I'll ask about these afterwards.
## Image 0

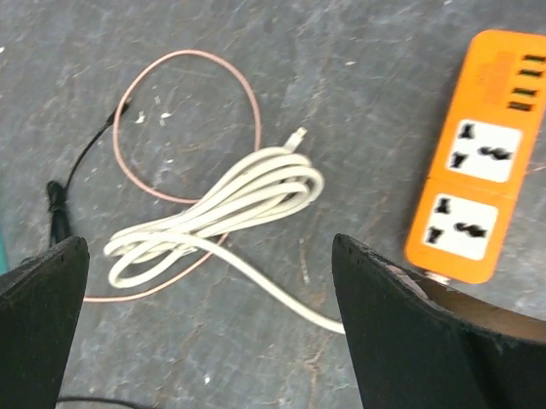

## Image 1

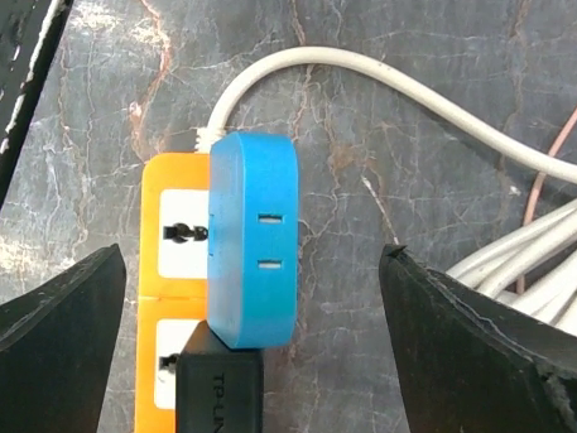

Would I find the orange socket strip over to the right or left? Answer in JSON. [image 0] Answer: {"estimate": "right"}
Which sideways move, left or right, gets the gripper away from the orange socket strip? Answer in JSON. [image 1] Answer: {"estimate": "right"}
